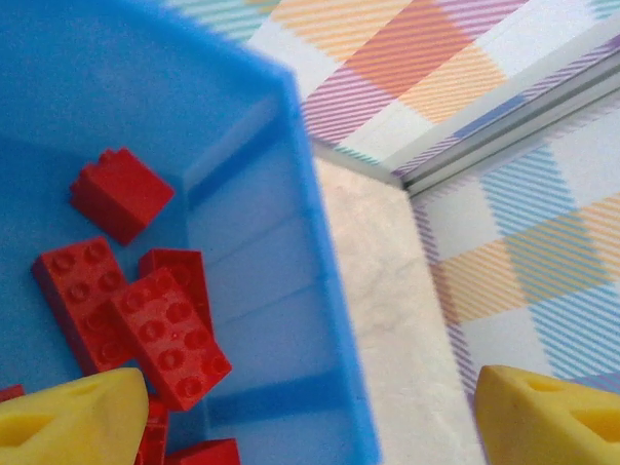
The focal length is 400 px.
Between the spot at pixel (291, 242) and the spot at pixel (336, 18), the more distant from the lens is the spot at pixel (336, 18).
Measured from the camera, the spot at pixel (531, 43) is 39.4 cm away.
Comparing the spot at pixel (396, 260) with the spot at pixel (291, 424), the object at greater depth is the spot at pixel (396, 260).
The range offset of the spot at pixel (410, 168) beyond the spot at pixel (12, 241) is 38.1 cm.
